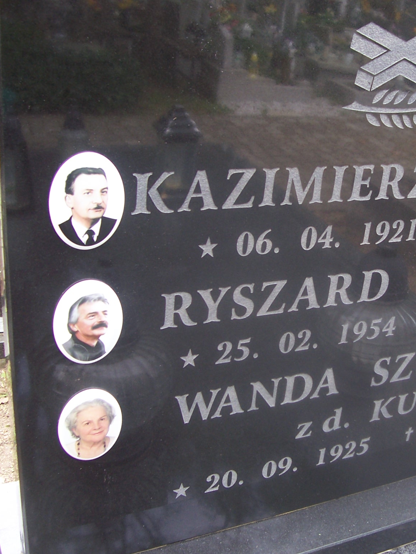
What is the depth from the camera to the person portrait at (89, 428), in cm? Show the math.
Edge pixels: (89, 400), (89, 458)
Real size parallel to the image plane ≈ 9.6 cm
Size in the image = 458 - 400 = 58 px
Focal length ≈ 730 px
Depth = focal length × real size / size in the image = 730 × 9.6 / 58 = 120.8 cm
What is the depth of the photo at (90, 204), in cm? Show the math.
Edge pixels: (86, 151), (85, 249)
Real size parallel to the image plane ≈ 13.9 cm
Size in the image = √((86 - 85)² + (249 - 151)²) = 98 px
Depth = focal length × real size / size in the image = 730 × 13.9 / 98 = 103.5 cm
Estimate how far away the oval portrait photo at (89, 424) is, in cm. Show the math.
Edge pixels: (89, 388), (89, 460)
Real size parallel to the image plane ≈ 11.8 cm
Size in the image = 460 - 388 = 72 px
Depth = focal length × real size / size in the image = 730 × 11.8 / 72 = 119.6 cm
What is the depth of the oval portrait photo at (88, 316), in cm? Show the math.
Edge pixels: (88, 279), (88, 363)
Real size parallel to the image plane ≈ 12.9 cm
Size in the image = 363 - 279 = 84 px
Depth = focal length × real size / size in the image = 730 × 12.9 / 84 = 112.1 cm
